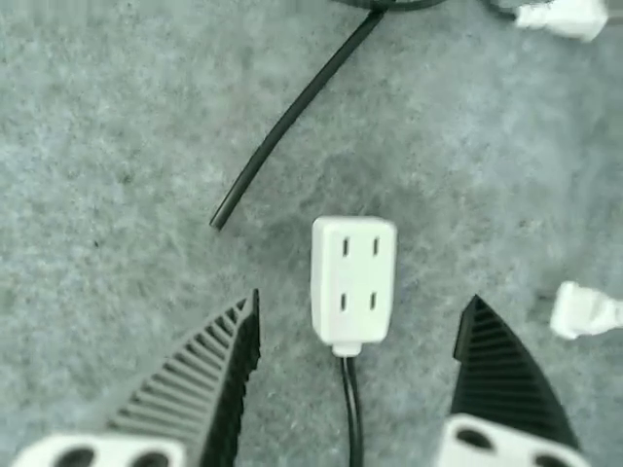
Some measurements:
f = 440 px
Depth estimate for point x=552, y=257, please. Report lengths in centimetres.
21.4cm.
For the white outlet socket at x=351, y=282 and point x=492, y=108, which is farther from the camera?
Point x=492, y=108.
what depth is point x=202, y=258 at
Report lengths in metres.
0.177m.
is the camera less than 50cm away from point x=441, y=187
Yes.
